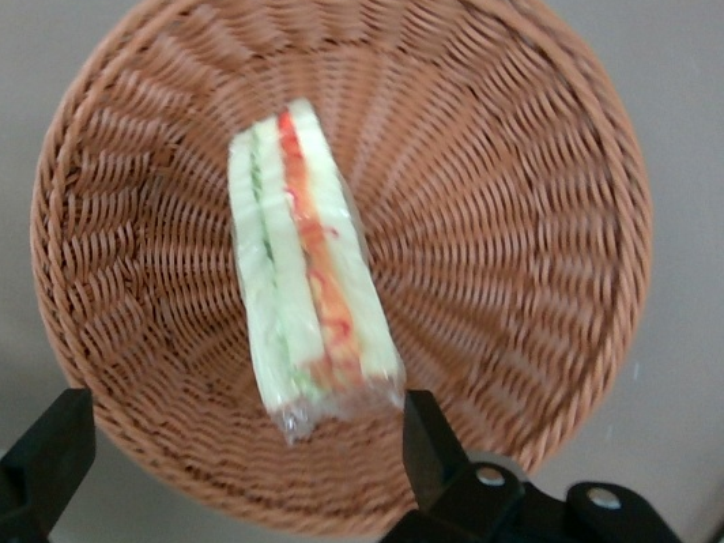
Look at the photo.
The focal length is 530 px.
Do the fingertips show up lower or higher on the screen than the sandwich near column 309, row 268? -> lower
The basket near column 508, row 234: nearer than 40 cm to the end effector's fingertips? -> yep
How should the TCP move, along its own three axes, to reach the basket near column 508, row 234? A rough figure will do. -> right by 13 cm, up by 3 cm, forward by 12 cm
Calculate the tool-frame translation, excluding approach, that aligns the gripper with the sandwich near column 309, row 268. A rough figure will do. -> right by 2 cm, up by 3 cm
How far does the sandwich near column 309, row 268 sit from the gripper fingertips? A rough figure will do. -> approximately 6 cm
